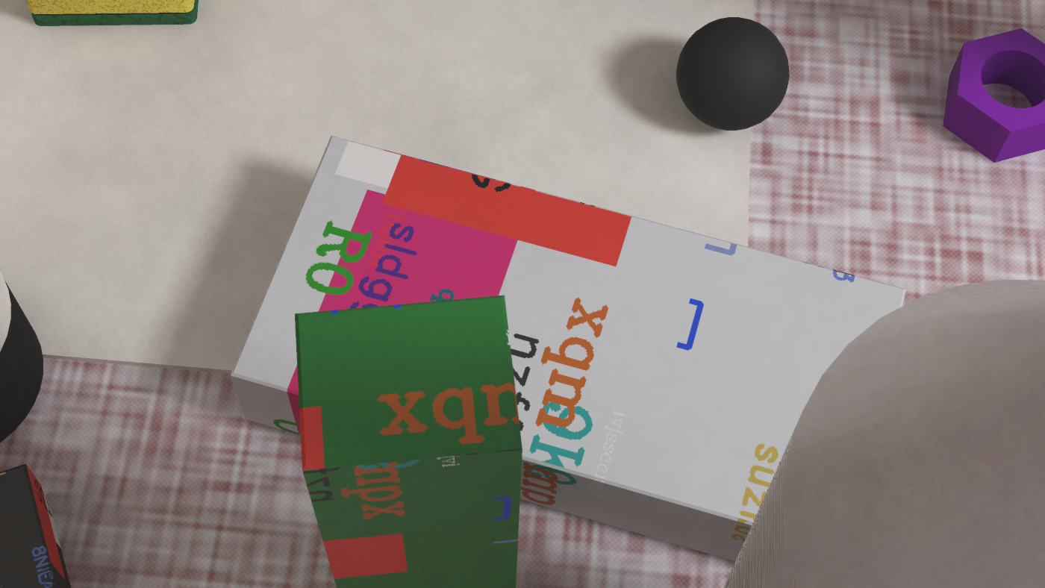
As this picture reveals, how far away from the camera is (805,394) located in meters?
0.48

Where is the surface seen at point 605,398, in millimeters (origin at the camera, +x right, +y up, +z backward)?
(25, -31, -479)

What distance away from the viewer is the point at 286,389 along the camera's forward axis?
1.573ft

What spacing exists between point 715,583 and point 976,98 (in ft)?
0.63

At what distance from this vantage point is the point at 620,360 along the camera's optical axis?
0.48 m

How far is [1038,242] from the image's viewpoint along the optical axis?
0.55m

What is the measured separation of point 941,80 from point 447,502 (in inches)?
12.54

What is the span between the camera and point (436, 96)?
22.44 inches

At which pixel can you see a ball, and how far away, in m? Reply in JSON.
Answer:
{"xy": [732, 73], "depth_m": 0.534}

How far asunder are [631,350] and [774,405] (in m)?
0.05

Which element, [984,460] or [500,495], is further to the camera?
[500,495]

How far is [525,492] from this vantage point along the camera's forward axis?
1.622 feet

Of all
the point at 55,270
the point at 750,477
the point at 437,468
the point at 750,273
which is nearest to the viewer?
the point at 437,468

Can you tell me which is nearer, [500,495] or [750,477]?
[500,495]

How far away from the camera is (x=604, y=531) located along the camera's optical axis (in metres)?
0.50

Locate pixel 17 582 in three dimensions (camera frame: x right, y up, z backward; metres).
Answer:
(-0.145, -0.083, -0.463)

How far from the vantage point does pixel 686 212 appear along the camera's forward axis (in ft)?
1.81

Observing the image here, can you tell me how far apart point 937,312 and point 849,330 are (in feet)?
0.77
